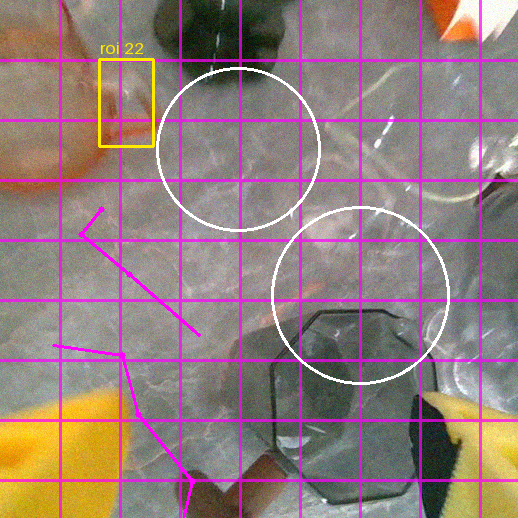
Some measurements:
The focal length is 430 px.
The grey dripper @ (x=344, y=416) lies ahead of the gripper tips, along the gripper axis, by 5.7 cm.
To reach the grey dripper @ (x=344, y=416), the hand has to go right.
